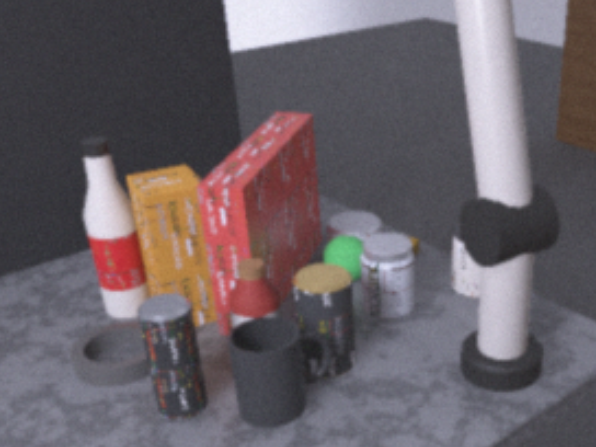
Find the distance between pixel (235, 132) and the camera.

Roughly 163.1 cm from the viewpoint.

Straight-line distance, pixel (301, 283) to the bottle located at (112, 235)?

That's roughly 28.2 cm.

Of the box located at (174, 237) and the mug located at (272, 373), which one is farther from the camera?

The box is more distant.

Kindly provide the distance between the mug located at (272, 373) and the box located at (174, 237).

Around 25.5 cm, point to point.

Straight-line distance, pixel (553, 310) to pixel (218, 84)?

The distance is about 81.8 cm.

